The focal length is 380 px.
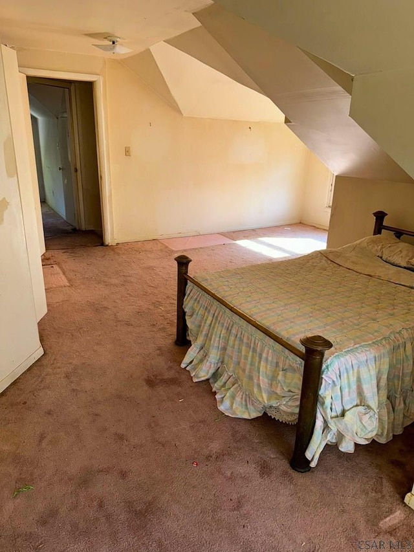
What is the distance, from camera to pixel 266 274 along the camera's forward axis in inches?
102

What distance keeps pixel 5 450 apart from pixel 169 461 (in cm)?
77

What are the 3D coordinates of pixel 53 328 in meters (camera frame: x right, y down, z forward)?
(-1.16, 0.40, 2.90)

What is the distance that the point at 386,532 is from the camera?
143 centimetres

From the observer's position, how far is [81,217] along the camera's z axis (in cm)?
580

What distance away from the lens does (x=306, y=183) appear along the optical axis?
21.3 ft

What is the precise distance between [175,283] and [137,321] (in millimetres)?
885

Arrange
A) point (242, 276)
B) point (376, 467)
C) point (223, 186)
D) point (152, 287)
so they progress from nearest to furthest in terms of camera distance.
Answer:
point (376, 467) → point (242, 276) → point (152, 287) → point (223, 186)

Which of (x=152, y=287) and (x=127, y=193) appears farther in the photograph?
(x=127, y=193)

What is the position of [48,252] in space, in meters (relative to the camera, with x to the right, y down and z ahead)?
(-1.96, -0.30, 4.74)

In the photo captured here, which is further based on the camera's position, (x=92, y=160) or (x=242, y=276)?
(x=92, y=160)

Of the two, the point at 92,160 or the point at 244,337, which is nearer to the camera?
the point at 244,337

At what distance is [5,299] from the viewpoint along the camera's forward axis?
2.12 meters

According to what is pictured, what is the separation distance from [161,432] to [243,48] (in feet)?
8.77

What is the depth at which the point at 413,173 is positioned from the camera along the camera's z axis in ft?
3.87

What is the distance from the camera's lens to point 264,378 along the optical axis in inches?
73.4

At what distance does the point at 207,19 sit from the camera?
2650mm

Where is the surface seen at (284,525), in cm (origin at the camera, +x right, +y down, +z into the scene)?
(30, 95, 145)

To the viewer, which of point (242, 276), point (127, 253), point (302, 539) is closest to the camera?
point (302, 539)

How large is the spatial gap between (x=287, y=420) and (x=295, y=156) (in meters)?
5.23

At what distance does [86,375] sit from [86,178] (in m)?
3.95

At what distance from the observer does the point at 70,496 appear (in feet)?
5.08

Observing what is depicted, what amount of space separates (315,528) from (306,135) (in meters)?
3.13
